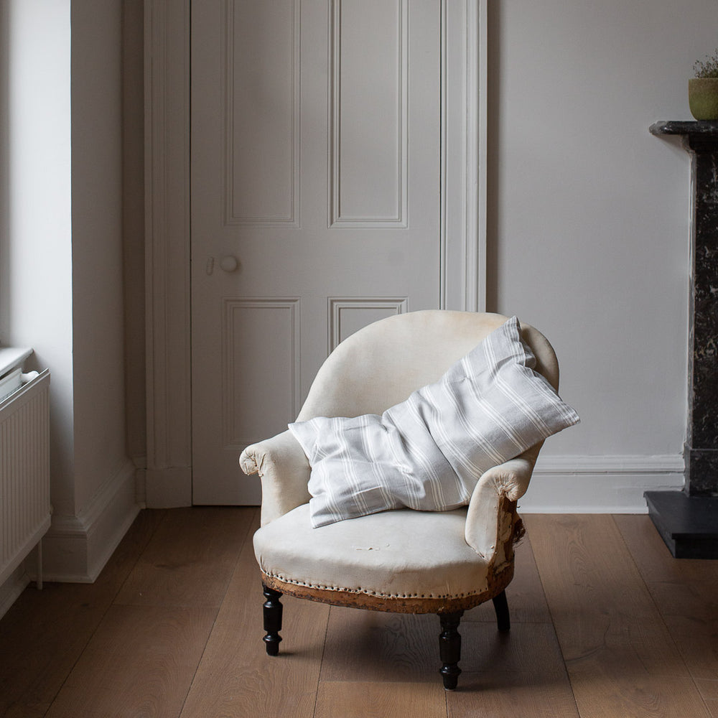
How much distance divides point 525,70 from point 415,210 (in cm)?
64

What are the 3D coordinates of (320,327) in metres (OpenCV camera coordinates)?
(-0.15, -0.12, 3.16)

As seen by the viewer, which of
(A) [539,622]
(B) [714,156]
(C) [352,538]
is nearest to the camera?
(C) [352,538]

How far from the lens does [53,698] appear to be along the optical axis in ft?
6.14

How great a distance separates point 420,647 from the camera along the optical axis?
2125 millimetres

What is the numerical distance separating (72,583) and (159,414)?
2.67 ft

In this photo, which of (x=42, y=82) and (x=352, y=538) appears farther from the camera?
(x=42, y=82)

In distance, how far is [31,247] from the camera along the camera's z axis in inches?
95.4

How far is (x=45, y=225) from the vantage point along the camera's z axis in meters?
2.41

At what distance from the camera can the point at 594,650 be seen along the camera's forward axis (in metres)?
2.11

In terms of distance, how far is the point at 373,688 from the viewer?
1.94 meters

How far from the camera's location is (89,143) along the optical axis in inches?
103

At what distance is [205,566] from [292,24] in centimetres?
195

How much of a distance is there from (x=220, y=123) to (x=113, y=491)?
54.7 inches

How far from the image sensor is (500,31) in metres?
3.01

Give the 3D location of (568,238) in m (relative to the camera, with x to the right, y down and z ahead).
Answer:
(0.78, -0.45, 3.08)

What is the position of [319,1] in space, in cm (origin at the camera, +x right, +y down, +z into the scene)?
(-14, -131, 302)

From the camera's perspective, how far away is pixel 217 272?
313 centimetres

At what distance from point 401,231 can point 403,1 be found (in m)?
0.83

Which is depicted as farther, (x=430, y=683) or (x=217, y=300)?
(x=217, y=300)

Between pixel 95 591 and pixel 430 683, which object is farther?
pixel 95 591

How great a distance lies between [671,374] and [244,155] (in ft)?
5.95

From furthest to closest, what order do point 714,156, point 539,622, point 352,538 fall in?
point 714,156 → point 539,622 → point 352,538
